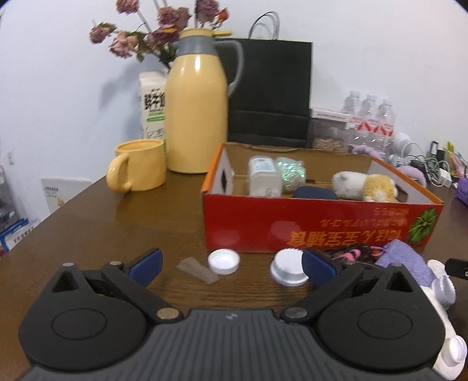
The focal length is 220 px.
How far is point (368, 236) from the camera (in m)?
0.22
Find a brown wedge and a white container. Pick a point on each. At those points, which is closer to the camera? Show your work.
Brown wedge: pixel (197, 270), depth ≈ 20.7 cm
White container: pixel (262, 176), depth ≈ 28.0 cm
Comparison: 20.7 < 28.0
Closer: brown wedge
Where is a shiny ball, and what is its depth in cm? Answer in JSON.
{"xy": [290, 173], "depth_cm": 34.4}
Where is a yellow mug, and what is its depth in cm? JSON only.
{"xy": [137, 166], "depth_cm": 34.7}
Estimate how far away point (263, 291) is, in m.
0.18
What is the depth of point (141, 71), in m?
0.61
